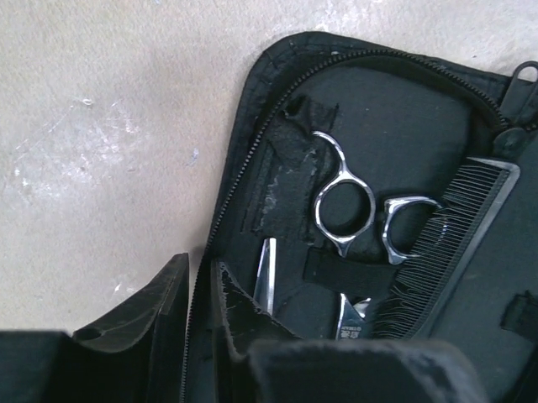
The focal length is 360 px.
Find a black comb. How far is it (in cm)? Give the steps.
Location: (486, 178)
Opposite edges: (419, 236), (468, 264)
Size in pixels = √((468 - 419)² + (264 - 236)²) = 56 px
Actual size ≈ 2.1 cm
Distance from the camera = focal length · actual size / size in pixels = 360 · 2.1 / 56 = 13.5 cm
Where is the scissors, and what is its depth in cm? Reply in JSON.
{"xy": [352, 311], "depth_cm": 15.5}
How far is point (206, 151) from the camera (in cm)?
14.3
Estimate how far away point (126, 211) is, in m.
0.15
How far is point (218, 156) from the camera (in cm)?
14.4
